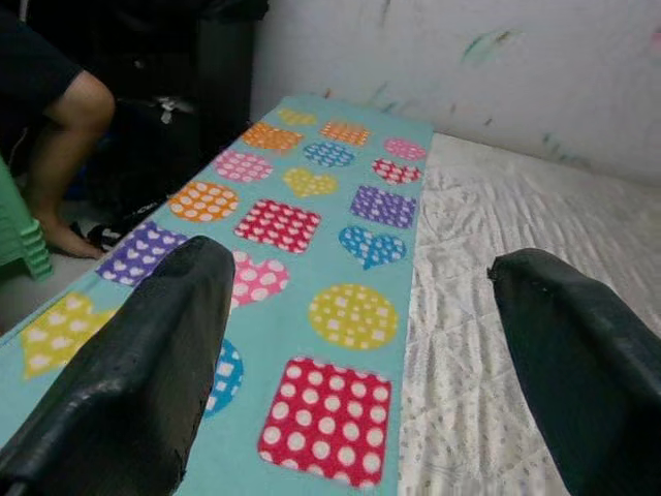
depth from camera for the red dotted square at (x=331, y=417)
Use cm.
48.1 centimeters
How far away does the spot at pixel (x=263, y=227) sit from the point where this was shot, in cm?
76.3 centimeters
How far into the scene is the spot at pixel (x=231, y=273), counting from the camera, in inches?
3.9 inches
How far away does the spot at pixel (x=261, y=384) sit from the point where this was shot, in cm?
50.2 centimeters
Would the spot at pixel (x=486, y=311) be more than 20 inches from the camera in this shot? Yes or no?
yes
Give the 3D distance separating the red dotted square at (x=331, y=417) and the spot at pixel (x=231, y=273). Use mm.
427 millimeters
